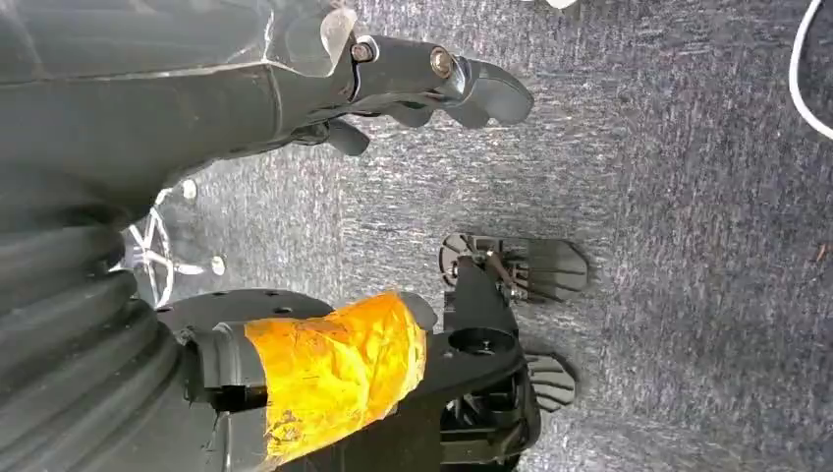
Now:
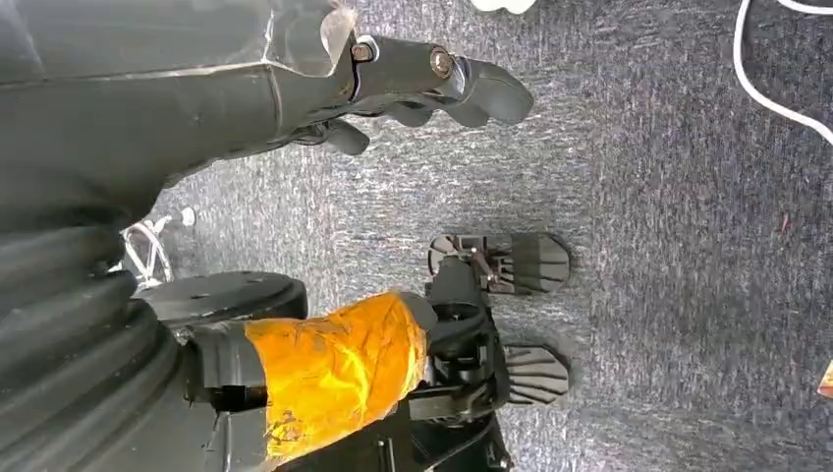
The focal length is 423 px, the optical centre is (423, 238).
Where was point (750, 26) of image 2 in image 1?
[811, 41]
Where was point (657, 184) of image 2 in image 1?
[689, 201]
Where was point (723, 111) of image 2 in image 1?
[769, 131]
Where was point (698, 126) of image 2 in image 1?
[740, 144]
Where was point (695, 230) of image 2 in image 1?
[724, 252]
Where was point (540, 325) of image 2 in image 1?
[550, 334]
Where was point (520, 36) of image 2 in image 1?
[556, 31]
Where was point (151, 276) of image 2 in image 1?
[149, 249]
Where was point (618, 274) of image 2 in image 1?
[637, 290]
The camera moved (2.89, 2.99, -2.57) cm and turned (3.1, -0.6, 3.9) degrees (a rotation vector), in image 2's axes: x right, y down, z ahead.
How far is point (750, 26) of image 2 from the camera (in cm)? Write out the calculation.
Match in image 1: (811, 41)
Lens distortion: small
With the camera's turn undone = (811, 41) rotated by (-3.1, 0.6, -3.9) degrees = (796, 41)
Parallax in x = 796 - 750 = 46 px
Pixels from centre = 796 - 423 = 373 px
Depth = (focal length * move right - pixels from centre * move ahead) / parallax = (423 * 2.89 - 373 * (-2.57)) / 46 = (1222.47 - (-958.61)) / 46 = 2181.08 / 46 = 47.4 cm
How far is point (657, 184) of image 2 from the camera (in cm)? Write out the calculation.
Match in image 1: (689, 201)
Lens distortion: small
With the camera's turn undone = (689, 201) rotated by (-3.1, 0.6, -3.9) degrees = (692, 206)
Parallax in x = 692 - 657 = 35 px
Pixels from centre = 692 - 423 = 269 px
Depth = (focal length * move right - pixels from centre * move ahead) / parallax = (423 * 2.89 - 269 * (-2.57)) / 35 = (1222.47 - (-691.33)) / 35 = 1913.8 / 35 = 54.7 cm
